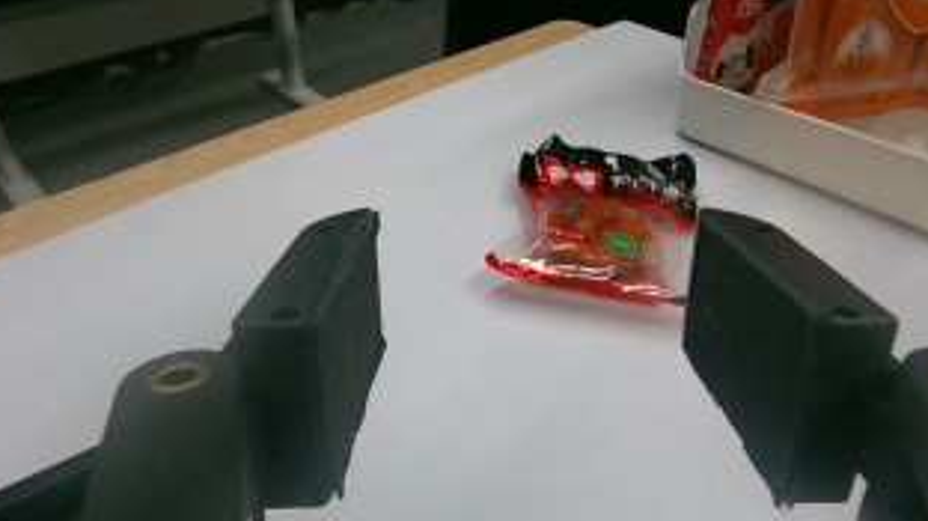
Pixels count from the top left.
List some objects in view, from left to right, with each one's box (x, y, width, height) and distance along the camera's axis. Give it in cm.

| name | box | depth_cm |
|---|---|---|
| red plastic package | [485, 137, 211, 167] | 36.9 |
| red snack packet | [485, 194, 193, 110] | 35.3 |
| red snack packet | [518, 134, 178, 95] | 42.5 |

